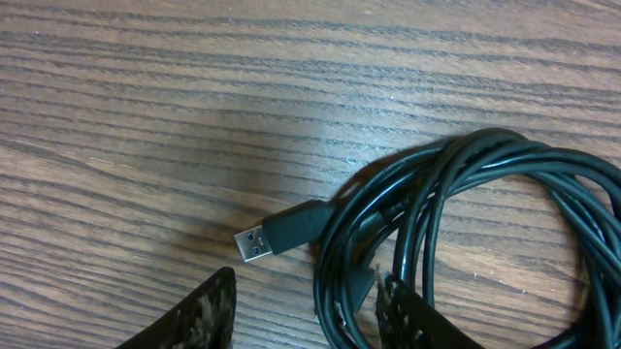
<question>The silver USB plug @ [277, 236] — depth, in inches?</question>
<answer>4.8 in</answer>
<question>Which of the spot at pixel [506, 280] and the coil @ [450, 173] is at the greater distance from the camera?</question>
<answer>the spot at pixel [506, 280]</answer>
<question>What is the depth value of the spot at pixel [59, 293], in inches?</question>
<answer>4.9 in</answer>
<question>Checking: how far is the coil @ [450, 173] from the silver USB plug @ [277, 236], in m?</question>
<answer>0.069 m</answer>
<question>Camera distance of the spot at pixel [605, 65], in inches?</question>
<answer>5.7 in</answer>
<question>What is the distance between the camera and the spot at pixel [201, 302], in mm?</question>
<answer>70 mm</answer>
